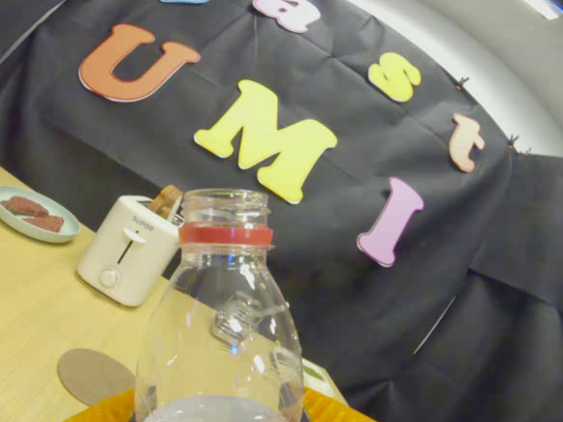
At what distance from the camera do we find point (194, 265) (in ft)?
0.324

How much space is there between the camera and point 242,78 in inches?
32.86

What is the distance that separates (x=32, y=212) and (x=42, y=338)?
362 millimetres

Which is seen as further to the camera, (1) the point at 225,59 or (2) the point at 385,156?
(2) the point at 385,156

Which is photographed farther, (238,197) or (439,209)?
(439,209)

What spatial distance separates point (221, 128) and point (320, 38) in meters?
0.546

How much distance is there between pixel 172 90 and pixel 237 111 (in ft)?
0.622

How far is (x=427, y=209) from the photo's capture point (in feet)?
3.325

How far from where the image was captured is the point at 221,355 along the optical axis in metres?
0.085

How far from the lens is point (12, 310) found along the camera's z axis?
0.236 m

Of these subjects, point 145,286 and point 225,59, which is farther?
point 225,59

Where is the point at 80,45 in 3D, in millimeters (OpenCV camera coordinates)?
(-540, -616, 689)

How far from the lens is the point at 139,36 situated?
2.448ft

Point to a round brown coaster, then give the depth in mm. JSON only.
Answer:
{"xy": [94, 376], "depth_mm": 231}

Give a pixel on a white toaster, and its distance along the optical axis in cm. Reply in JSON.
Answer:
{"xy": [127, 262], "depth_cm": 39.4}

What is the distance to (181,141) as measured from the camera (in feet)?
2.527

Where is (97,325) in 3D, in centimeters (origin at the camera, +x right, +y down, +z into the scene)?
(-22.7, 15.9, 32.1)

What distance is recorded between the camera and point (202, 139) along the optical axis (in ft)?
2.581

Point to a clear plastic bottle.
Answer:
(217, 322)

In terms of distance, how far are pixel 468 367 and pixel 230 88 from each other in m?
1.214

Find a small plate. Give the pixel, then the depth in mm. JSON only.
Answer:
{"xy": [7, 209], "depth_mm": 417}
